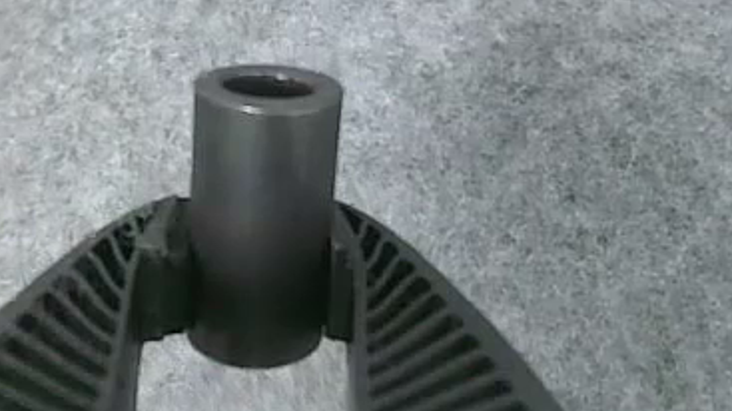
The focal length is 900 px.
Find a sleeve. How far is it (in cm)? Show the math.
Position in the image: (264, 208)
Opposite edges: (254, 368), (269, 67)
Size in the image = √((269 - 254)² + (368 - 67)²) = 301 px
Physical size ≈ 4.2 cm
Depth = focal length · physical size / size in the image = 900 · 4.2 / 301 = 12.6 cm
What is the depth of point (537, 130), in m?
0.247
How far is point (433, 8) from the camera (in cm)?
26.4
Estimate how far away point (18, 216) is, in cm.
25.9
